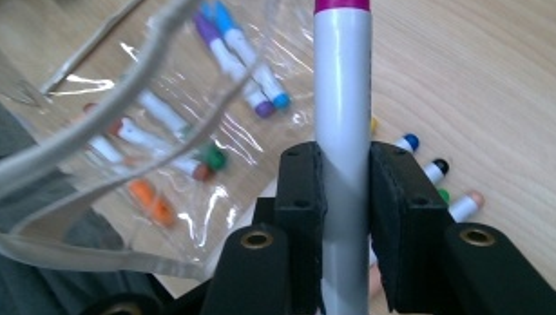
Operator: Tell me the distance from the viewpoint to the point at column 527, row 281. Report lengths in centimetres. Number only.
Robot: 5.8
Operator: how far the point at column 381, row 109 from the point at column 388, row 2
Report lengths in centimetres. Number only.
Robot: 10.7
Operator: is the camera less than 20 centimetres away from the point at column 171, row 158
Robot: nope
